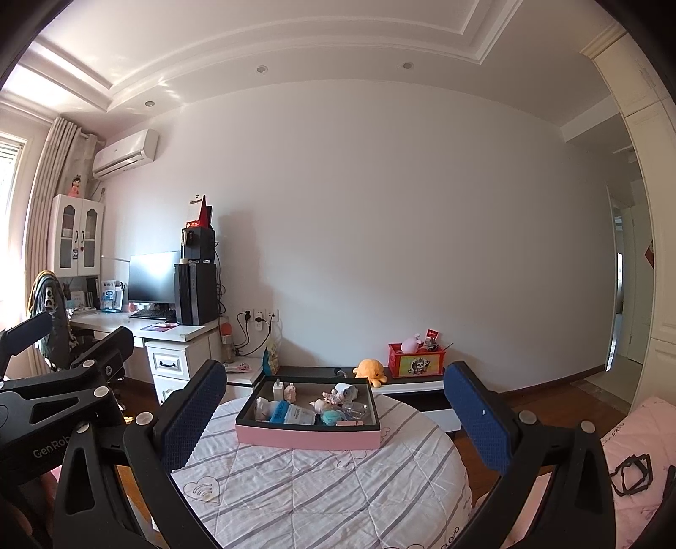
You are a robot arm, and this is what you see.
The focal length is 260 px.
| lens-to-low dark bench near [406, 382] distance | 1.42m |
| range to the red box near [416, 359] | 1.49m |
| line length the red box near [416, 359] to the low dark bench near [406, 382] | 0.16m |
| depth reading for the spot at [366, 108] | 1.63m |
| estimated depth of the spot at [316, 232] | 1.68m |
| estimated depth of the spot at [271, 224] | 1.68m |
